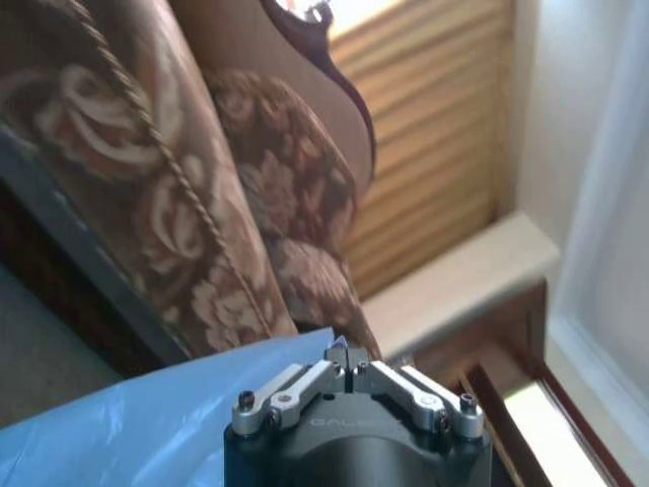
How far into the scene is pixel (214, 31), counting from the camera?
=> Approx. 3.9ft
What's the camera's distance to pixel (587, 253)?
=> Approx. 8.1ft
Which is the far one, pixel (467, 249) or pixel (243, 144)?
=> Pixel (467, 249)
